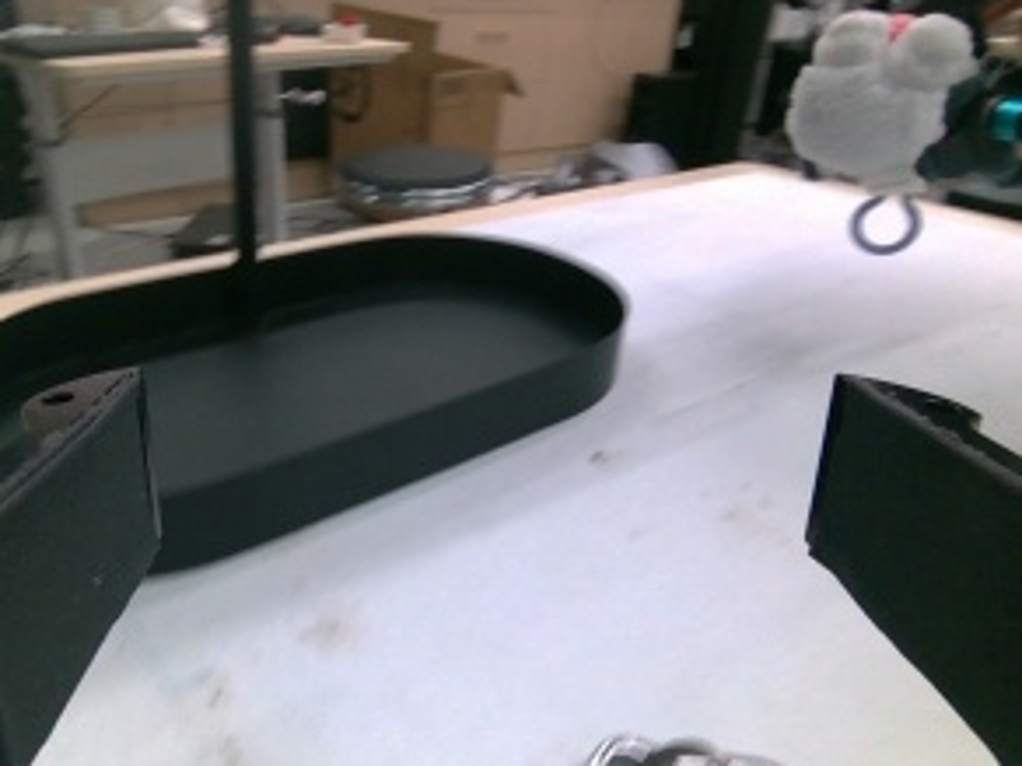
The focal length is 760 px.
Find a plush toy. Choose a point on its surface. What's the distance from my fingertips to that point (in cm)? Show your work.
Where the fingertips would meet: at (471, 417), depth ~ 11.4 cm
Plush toy: at (873, 96), depth ~ 26.3 cm
Forward = object depth - fingertip depth = 26.3 - 11.4 = 14.9 cm
Right of the fingertips ~ 15.3 cm
Down from the fingertips ~ -10.2 cm
Total distance = sqrt(forward**2 + right**2 + down**2) = sqrt(14.9**2 + 15.3**2 + (-10.2)**2) = 23.7 cm
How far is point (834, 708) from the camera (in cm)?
19.1
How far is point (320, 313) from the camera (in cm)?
39.2
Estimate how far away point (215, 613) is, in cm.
21.4
